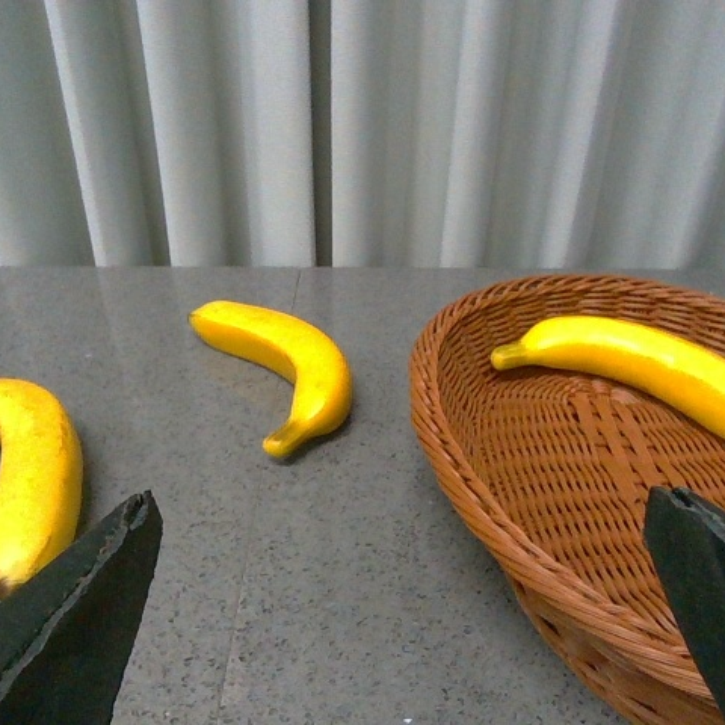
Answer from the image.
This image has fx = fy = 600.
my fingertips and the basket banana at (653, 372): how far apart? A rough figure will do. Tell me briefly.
Close to 34 cm.
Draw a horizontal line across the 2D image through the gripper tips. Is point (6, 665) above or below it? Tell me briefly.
In the 2D image, point (6, 665) is below the gripper tips.
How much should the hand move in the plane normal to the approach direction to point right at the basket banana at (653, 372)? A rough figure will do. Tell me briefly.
Shift 19 cm to the right and 12 cm down.
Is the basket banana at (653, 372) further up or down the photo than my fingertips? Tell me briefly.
In the photo, the basket banana at (653, 372) appears further up.
